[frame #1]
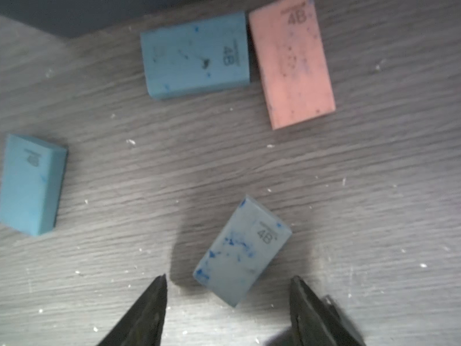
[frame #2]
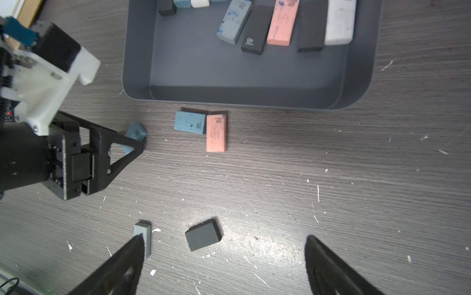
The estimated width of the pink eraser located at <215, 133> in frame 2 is 2.6 cm.
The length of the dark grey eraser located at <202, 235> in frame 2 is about 4.6 cm.
